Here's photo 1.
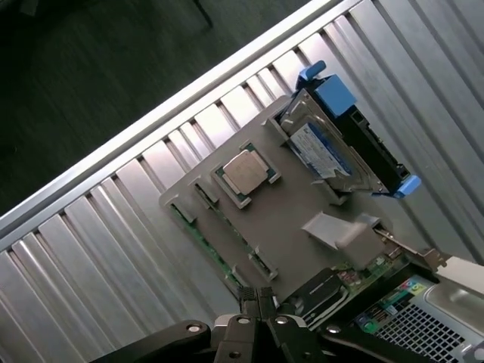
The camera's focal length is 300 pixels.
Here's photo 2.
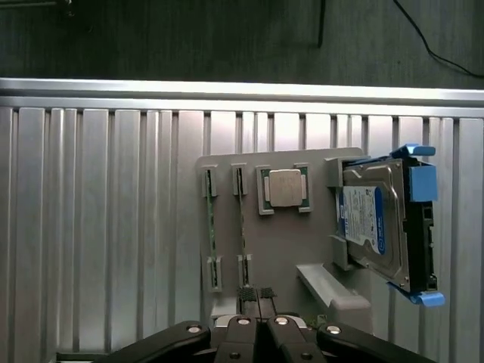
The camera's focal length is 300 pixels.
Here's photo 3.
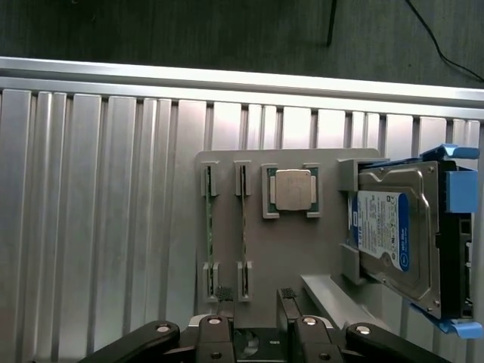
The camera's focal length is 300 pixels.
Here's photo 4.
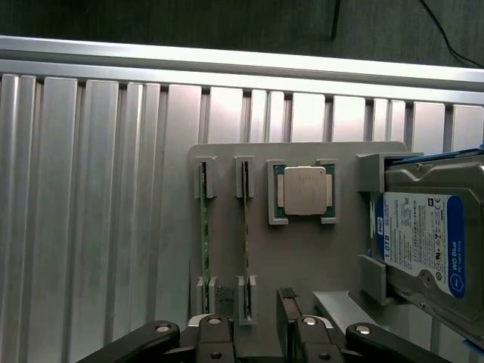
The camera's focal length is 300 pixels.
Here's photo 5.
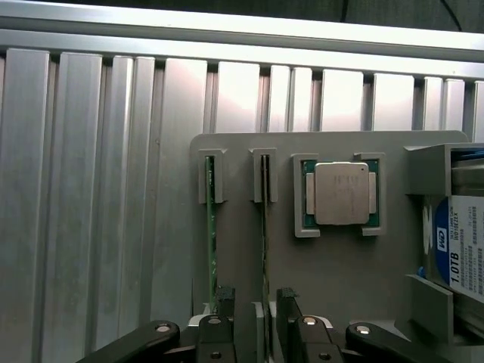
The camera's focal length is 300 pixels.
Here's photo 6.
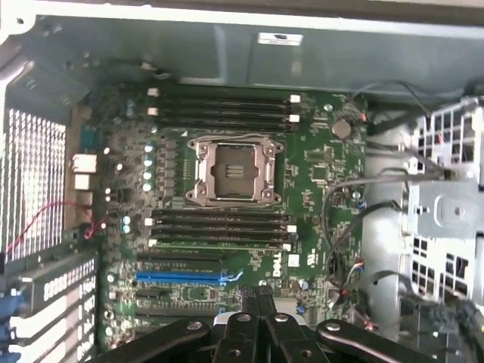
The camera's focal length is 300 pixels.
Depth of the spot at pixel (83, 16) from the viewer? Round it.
That's 18 centimetres.
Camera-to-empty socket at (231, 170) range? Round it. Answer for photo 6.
32 centimetres, roughly.
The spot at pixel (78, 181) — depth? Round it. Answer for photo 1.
37 centimetres, roughly.
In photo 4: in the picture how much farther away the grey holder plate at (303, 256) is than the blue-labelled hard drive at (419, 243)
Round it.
8 centimetres farther.
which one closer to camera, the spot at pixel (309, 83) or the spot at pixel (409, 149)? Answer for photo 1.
The spot at pixel (309, 83), by the look of it.
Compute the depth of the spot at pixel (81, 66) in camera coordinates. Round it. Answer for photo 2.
Close to 120 centimetres.
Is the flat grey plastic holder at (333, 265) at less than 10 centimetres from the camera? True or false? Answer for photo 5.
false
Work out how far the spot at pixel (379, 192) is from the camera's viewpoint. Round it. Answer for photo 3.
The camera is 25 centimetres from the spot at pixel (379, 192).
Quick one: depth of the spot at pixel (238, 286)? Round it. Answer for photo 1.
I'd say 34 centimetres.
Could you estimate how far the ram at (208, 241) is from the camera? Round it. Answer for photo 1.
The ram at (208, 241) sits about 36 centimetres away.
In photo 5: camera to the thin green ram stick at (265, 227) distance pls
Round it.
Roughly 21 centimetres.
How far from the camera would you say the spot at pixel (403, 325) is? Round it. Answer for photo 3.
Close to 34 centimetres.
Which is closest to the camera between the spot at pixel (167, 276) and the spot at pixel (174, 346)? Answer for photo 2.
The spot at pixel (174, 346), it seems.
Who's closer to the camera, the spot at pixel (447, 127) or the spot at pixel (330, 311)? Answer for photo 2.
It looks like the spot at pixel (330, 311) is nearer.
